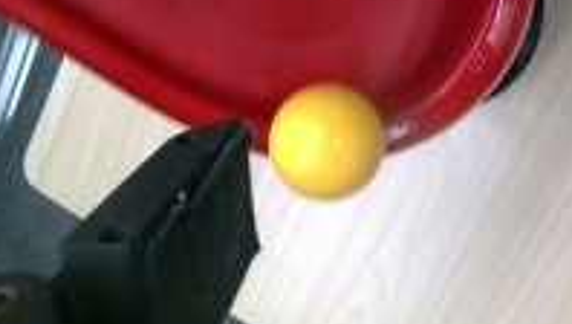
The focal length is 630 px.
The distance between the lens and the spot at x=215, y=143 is 0.092 metres.
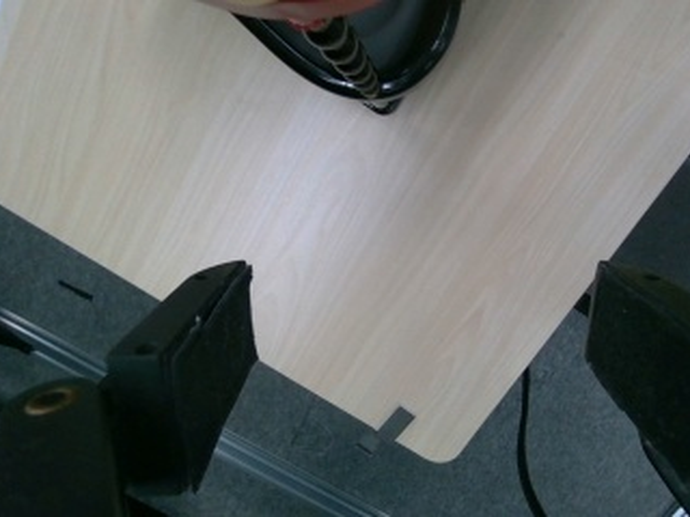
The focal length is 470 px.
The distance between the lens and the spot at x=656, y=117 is 0.383 metres.
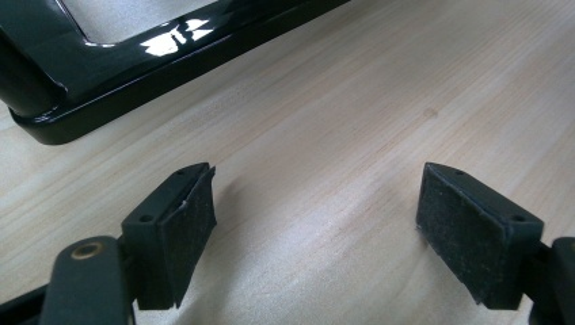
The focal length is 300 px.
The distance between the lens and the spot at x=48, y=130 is 0.112 metres.
